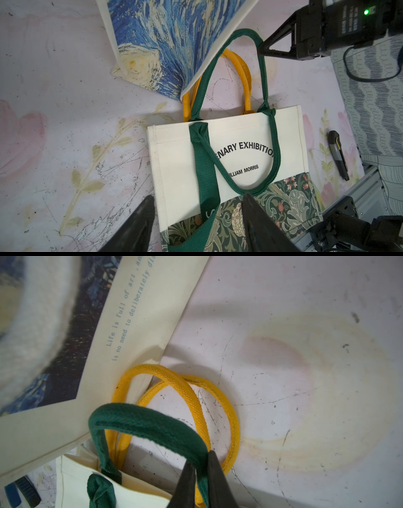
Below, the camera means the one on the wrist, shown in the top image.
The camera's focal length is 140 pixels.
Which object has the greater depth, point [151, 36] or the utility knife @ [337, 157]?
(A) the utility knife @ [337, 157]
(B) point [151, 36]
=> A
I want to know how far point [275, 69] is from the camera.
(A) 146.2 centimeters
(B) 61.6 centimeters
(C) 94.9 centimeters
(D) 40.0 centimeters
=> D
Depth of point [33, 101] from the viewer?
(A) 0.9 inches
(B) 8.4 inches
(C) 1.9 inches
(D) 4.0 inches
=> B
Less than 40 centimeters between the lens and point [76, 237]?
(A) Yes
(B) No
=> A
